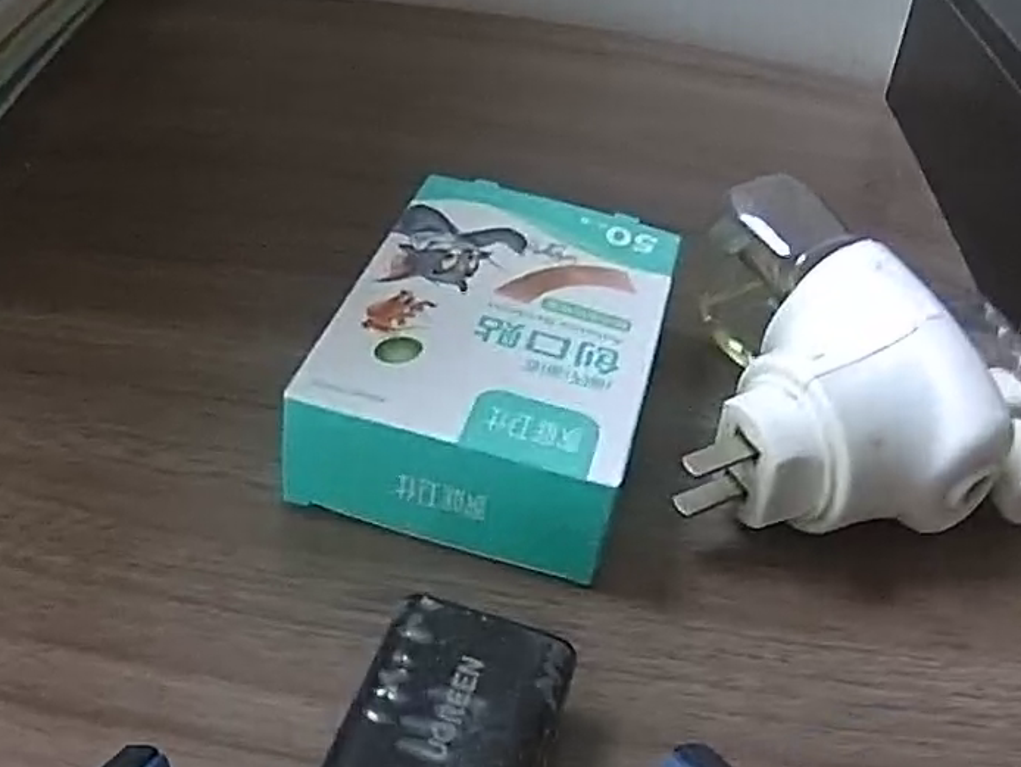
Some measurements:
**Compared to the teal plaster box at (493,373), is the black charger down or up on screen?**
Down.

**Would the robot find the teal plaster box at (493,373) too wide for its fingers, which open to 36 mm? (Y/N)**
Y.

